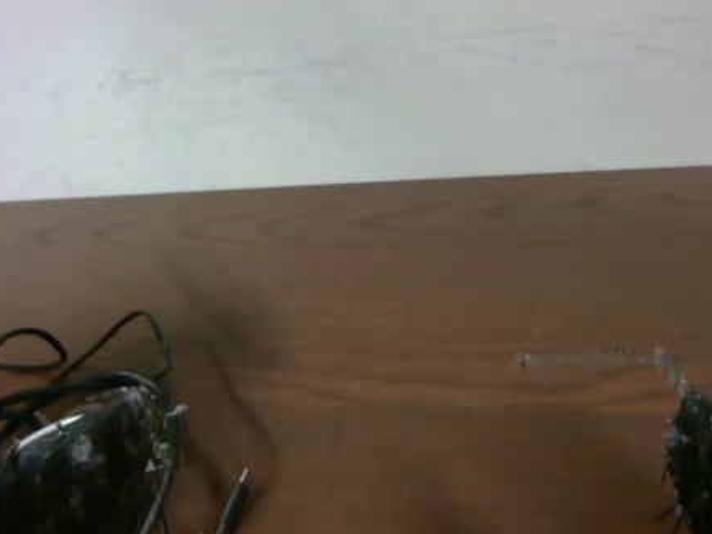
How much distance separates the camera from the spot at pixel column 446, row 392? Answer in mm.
roughly 333 millimetres

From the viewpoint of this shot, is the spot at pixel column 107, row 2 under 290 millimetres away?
no

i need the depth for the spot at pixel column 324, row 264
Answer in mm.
roughly 488 millimetres

